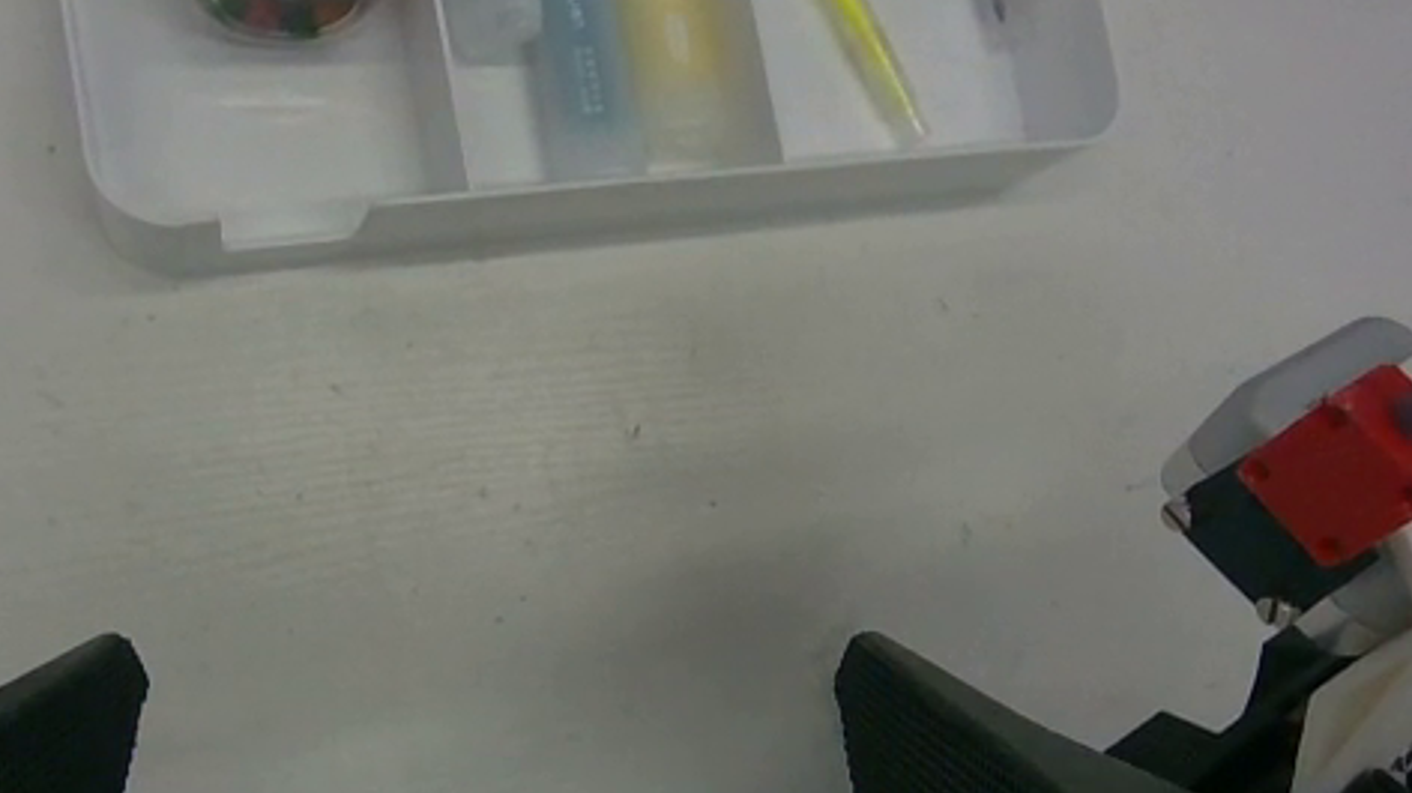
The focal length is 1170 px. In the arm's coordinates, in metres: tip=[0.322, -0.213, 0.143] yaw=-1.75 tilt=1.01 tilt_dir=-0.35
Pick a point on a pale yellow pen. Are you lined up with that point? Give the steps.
Pale yellow pen: at (662, 1)
Where the gripper would land if lowered vertically: (350, 712)
Offset right in the image ≈ 0.070 m
Offset up in the image ≈ 0.179 m
Image right, in the arm's axes = (cos(yaw), sin(yaw)) = (cos(-1.75), sin(-1.75)) = (-0.178, -0.984)
Image up, in the arm's axes = (-sin(yaw), cos(yaw)) = (0.984, -0.178)
Move = offset right × image right + offset up × image up = 0.070 × (-0.178, -0.984) + 0.179 × (0.984, -0.178) = (0.164, -0.101) m
Target = tip + move = (0.322, -0.213) + (0.164, -0.101) = (0.486, -0.314) m
Distance to move = √(0.164² + (-0.101)²) = 0.193 m
Lined up (within 0.02 m)? 0.193 ≥ 0.02, so no
